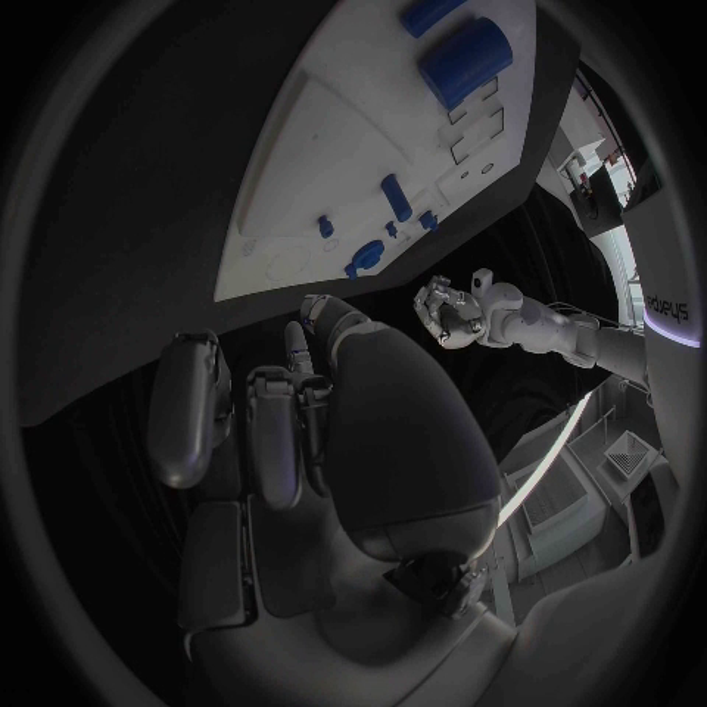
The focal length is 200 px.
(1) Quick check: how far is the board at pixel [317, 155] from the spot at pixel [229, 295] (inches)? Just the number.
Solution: 6.8
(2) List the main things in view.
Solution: A robot hand in the foreground, another robotic arm and hand, and a white board with blue pieces on it are in view.
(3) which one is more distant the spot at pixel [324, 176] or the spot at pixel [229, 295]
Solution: spot at pixel [229, 295]
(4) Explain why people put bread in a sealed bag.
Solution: A sealed bag slows the bread from drying out, so it stays soft for longer.
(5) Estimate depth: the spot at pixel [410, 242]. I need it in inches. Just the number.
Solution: 15.0
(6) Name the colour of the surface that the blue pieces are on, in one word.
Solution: White.
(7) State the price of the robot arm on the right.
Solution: Can't tell from the photo.
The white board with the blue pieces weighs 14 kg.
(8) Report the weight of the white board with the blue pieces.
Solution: The white board weighs 14 kg.
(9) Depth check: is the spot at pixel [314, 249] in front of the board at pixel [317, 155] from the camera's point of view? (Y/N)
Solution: N
